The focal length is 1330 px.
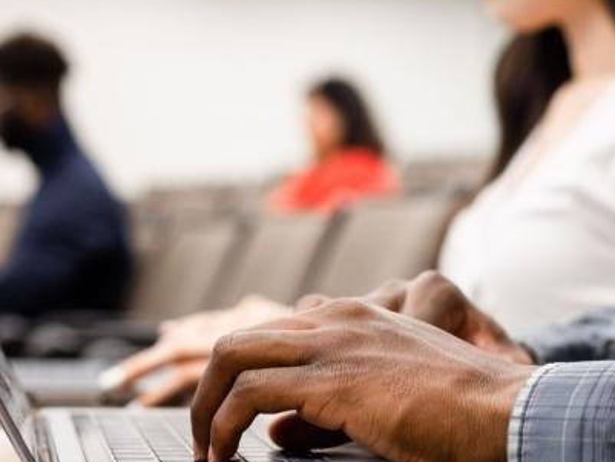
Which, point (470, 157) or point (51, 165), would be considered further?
point (470, 157)

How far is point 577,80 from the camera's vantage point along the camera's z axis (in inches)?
55.7

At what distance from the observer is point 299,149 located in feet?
34.5

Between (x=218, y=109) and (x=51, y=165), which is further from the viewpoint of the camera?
(x=218, y=109)

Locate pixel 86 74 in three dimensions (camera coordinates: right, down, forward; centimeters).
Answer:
(-156, -110, 935)

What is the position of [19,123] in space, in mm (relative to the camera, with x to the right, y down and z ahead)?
(-616, -229, 2837)

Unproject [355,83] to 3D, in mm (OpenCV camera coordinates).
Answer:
(190, -588, 5296)

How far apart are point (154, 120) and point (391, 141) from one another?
2154 millimetres

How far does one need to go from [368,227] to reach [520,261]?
0.97 m

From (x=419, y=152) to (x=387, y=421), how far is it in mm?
10412

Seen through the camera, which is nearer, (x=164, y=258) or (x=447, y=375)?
(x=447, y=375)

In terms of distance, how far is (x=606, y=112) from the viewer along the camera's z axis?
1.23 m

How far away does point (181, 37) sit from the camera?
9.78 m

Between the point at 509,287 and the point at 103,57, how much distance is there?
335 inches

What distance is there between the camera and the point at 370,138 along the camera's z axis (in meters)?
5.19

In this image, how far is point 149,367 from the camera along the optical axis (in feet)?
3.62

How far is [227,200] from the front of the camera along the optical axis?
573 cm

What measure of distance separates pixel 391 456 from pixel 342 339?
0.19 feet

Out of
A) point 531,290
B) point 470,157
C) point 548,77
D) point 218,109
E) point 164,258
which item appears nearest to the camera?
point 531,290

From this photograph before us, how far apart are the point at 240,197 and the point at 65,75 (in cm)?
297

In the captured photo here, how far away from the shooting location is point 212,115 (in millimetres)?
10004

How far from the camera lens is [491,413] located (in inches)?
23.0

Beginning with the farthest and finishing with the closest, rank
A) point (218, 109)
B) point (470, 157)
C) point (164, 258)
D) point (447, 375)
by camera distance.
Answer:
point (218, 109) > point (470, 157) > point (164, 258) > point (447, 375)
